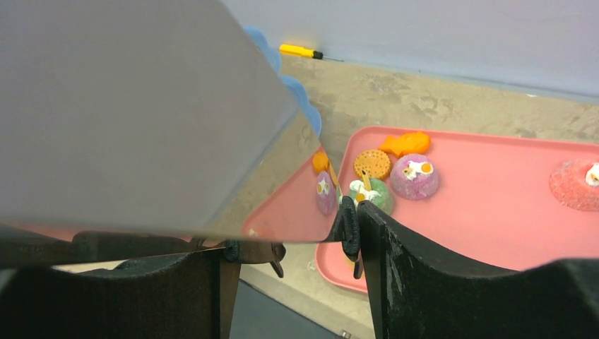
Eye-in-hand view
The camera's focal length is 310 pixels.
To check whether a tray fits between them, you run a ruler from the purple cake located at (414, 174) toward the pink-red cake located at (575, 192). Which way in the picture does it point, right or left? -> Right
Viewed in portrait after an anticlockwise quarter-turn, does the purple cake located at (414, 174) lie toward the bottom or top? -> Top
